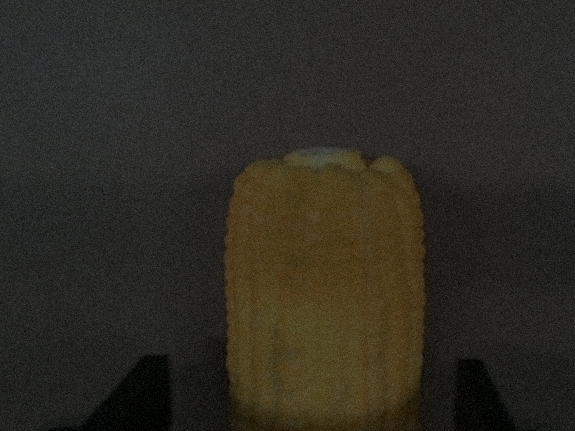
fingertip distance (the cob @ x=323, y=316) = 5.2 cm
